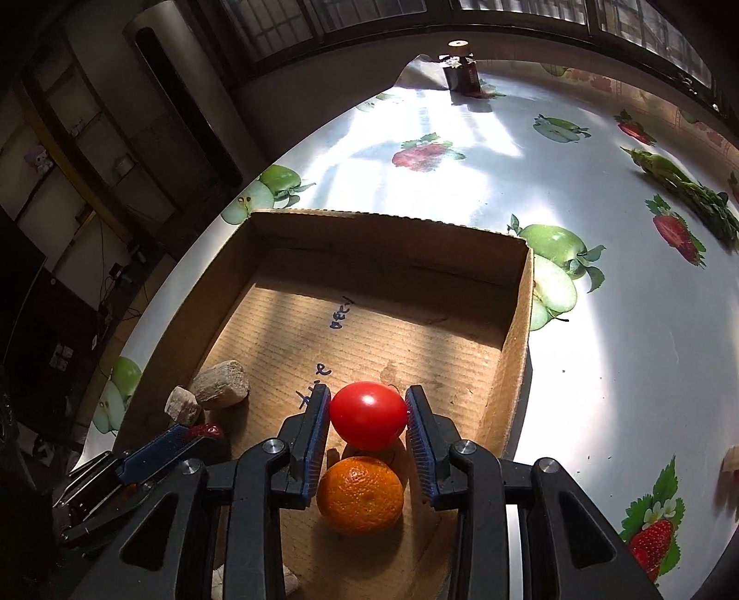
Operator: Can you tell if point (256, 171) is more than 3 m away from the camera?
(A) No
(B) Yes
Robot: A
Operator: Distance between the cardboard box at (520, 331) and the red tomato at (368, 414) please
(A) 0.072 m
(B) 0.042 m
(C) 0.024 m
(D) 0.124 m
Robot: A
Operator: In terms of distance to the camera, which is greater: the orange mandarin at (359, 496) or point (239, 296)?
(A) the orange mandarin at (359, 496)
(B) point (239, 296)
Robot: B
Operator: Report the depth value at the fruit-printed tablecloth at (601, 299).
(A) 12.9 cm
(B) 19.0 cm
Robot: A
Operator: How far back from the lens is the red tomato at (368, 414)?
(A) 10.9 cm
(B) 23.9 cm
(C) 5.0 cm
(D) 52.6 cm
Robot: A
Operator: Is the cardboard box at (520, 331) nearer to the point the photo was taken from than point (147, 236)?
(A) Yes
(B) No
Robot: A
